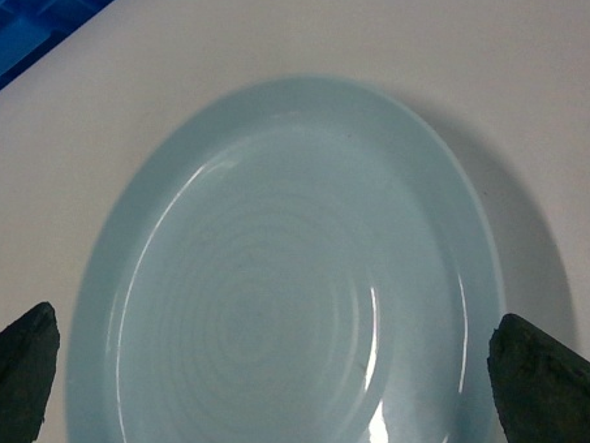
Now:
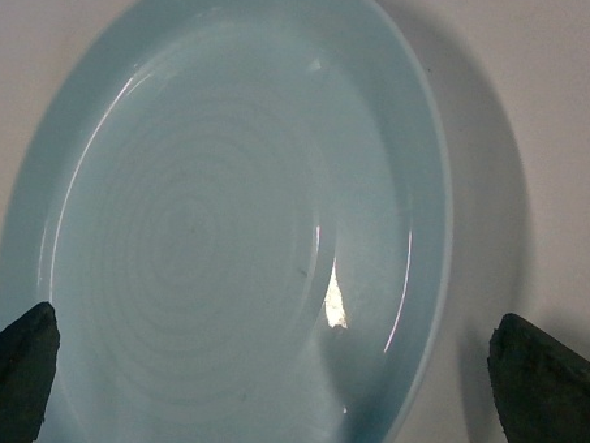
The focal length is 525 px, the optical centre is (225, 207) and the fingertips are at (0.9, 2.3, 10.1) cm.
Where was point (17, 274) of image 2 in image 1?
[88, 338]
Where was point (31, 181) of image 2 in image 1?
[107, 252]
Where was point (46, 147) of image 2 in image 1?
[122, 221]
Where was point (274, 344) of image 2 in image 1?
[333, 431]
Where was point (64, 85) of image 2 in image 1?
[144, 167]
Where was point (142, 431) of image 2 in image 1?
out of view
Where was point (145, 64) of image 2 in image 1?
[218, 153]
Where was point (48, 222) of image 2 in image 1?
[119, 291]
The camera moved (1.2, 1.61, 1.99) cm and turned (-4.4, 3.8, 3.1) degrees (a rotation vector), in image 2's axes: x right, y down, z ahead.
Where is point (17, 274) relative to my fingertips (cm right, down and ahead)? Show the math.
In image 1: (88, 338)
Lens distortion: small
With the camera's turn undone = (88, 338) rotated by (4.4, -3.8, -3.1) degrees = (59, 306)
Shift in x = 59 - 17 = 42 px
Pixels from centre = 59 - 225 = -166 px
Depth = (focal length * move right - pixels from centre * move ahead) / shift = (525 * 1.2 - (-166) * 1.99) / 42 = (630 - (-330.34)) / 42 = 960.34 / 42 = 22.9 cm
Right of the camera = (x - centre x) * depth / focal length = (17 - 225) * 22.9 / 525 = -9.1 cm
Down from the camera = (y - centre y) * depth / focal length = (274 - 207) * 22.9 / 525 = 2.9 cm
Offset = (right, down, depth) - fingertips = (-9.1, 2.9, 22.9) - (0.9, 2.3, 10.1) = (-10.0, 0.6, 12.8) cm
Would the fingertips close on that exact spot? no
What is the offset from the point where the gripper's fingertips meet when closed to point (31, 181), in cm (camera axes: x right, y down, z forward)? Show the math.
In image 1: (107, 252)
Lens distortion: small
With the camera's turn undone = (107, 252) rotated by (4.4, -3.8, -3.1) degrees = (72, 219)
Shift in x = 72 - 31 = 41 px
Pixels from centre = 72 - 225 = -153 px
Depth = (focal length * move right - pixels from centre * move ahead) / shift = (525 * 1.2 - (-153) * 1.99) / 41 = (630 - (-304.47)) / 41 = 934.47 / 41 = 22.8 cm
Right of the camera = (x - centre x) * depth / focal length = (31 - 225) * 22.8 / 525 = -8.4 cm
Down from the camera = (y - centre y) * depth / focal length = (181 - 207) * 22.8 / 525 = -1.1 cm
Offset = (right, down, depth) - fingertips = (-8.4, -1.1, 22.8) - (0.9, 2.3, 10.1) = (-9.3, -3.4, 12.7) cm
Would the fingertips close on that exact spot? no
